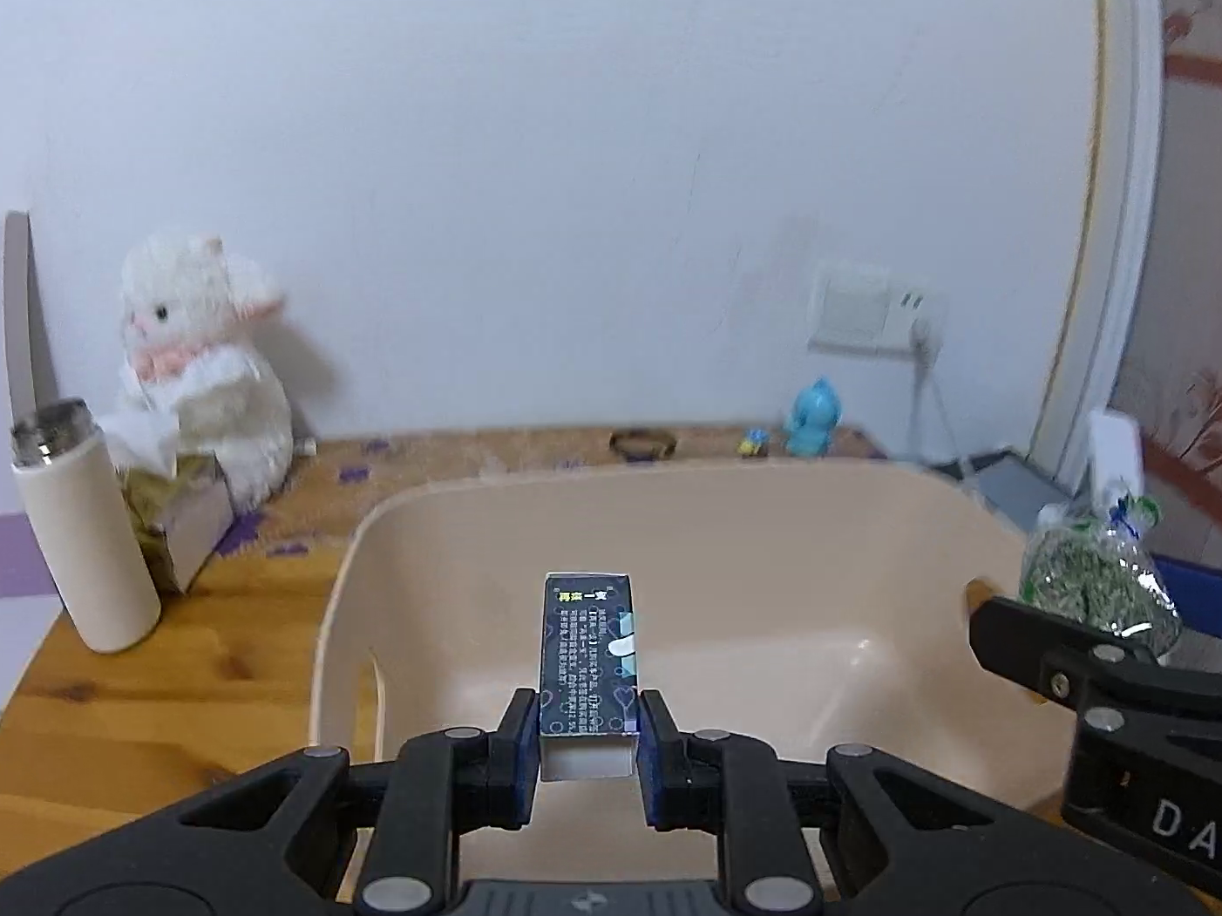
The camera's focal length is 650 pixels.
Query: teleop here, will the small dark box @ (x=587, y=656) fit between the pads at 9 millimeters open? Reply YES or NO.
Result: NO.
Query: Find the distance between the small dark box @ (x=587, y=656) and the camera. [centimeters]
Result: 15.3 centimeters.
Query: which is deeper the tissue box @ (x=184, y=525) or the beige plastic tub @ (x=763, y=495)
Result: The tissue box.
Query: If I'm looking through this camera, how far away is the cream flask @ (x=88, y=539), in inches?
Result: 11.7 inches.
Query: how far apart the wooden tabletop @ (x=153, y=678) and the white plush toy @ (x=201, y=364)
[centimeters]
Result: 24.1 centimeters.
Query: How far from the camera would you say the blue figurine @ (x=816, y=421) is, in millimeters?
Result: 585 millimeters.
